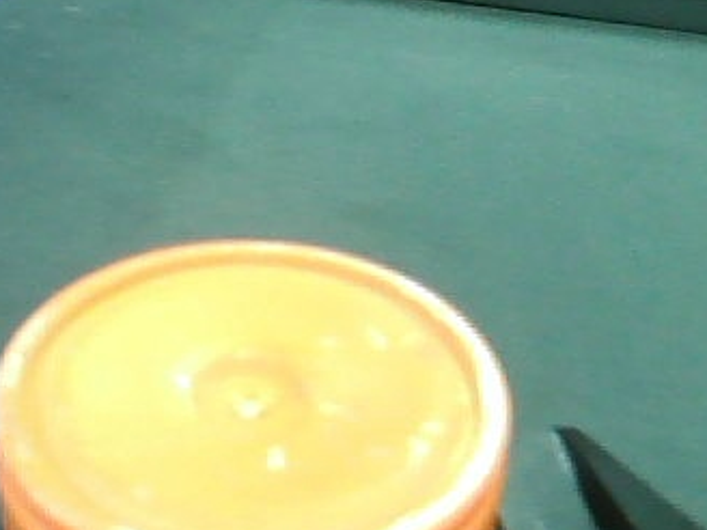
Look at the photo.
So how far away from us is the conveyor at 559,205 in this picture (centimeters)? Roughly is fine. Just the number. Answer: 76
depth from camera for the orange capacitor at 251,412
Use centimeters. Roughly is fine. Just the number. Answer: 9
Going by depth from the camera, is the point at 190,520 the nearer one relative to the point at 57,263? True or false? Answer: true
Can you measure the orange capacitor at 251,412 to the conveyor at 559,205 (centimeters)? Roughly is fine. Just the number. Answer: 69
Tell me the distance from the camera to the point at 483,39. Use centimeters. Roughly is fine. Just the number. Answer: 102
